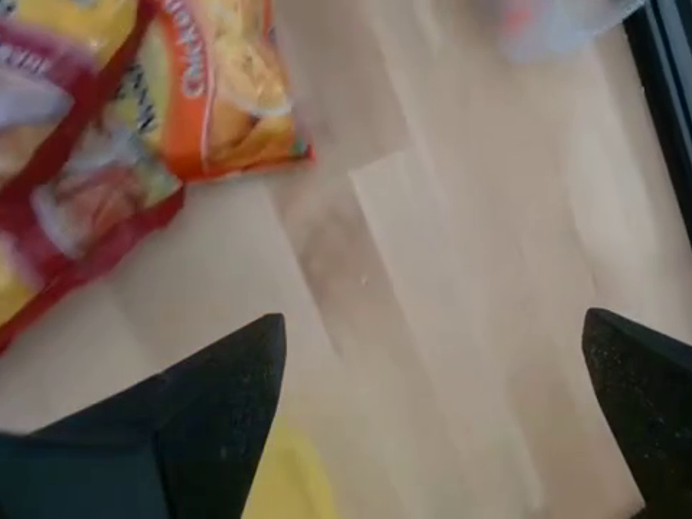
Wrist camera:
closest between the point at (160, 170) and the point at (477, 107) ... point at (160, 170)
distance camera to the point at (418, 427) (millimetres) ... 291
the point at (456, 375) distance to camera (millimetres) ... 297
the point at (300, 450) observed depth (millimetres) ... 274
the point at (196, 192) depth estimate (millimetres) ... 262
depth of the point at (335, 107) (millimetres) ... 280
